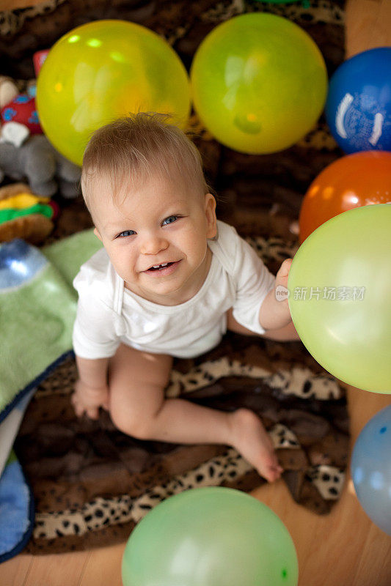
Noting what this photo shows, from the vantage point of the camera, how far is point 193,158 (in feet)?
2.92

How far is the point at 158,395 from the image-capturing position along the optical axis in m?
1.22

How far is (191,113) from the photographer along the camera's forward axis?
59.4 inches

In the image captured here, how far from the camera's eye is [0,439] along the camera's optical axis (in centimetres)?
119

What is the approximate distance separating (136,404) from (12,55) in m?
1.12

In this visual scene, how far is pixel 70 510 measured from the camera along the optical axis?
116cm

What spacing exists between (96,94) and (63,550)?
972 mm

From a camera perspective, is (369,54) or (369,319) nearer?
(369,319)

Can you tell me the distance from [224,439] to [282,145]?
74 cm

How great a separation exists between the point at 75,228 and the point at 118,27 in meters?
0.51

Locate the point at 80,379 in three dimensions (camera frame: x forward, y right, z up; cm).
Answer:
(127, -28, -21)

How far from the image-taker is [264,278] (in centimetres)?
108

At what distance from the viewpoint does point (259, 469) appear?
3.84ft

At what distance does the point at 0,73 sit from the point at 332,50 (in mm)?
999

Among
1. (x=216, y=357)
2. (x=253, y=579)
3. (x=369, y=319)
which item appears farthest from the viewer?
(x=216, y=357)

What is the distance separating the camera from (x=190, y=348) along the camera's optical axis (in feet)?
3.98

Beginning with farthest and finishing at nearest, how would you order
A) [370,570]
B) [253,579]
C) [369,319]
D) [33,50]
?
[33,50] → [370,570] → [253,579] → [369,319]

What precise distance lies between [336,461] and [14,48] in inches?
57.1

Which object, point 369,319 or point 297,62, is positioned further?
point 297,62

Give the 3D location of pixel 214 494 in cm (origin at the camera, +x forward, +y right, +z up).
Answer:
(93, 3, -35)

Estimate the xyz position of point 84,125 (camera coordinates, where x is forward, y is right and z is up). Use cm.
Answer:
(116, -24, 37)

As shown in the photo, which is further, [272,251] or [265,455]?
[272,251]

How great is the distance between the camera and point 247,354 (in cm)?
131
